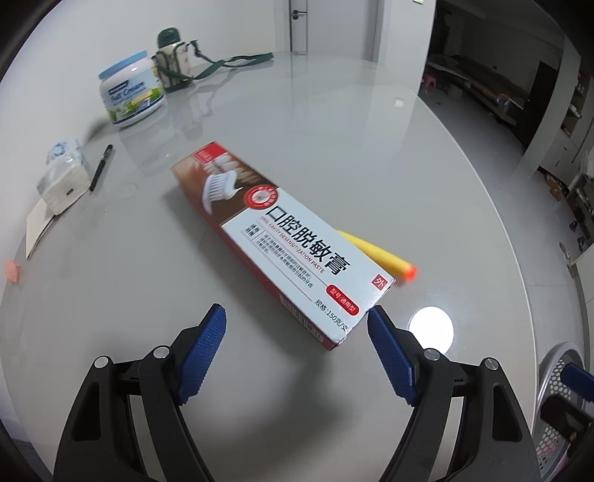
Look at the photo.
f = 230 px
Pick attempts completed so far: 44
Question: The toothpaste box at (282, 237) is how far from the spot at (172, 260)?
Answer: approximately 105 mm

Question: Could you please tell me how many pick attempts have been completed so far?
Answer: 44 pick attempts

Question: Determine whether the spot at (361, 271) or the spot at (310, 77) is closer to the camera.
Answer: the spot at (361, 271)

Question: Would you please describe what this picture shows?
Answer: A two-fingered gripper with blue pads is held over a glossy pale table with a red and white box showing a toothbrush, a yellow stick, and a tub, a pen and other items further back.

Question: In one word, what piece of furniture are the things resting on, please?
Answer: Table

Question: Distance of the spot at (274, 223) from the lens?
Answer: approximately 142 mm

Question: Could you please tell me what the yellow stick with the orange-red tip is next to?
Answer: It is next to the red and white box with a toothbrush pictured on it.

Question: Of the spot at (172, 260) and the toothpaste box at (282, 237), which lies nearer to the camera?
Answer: the toothpaste box at (282, 237)

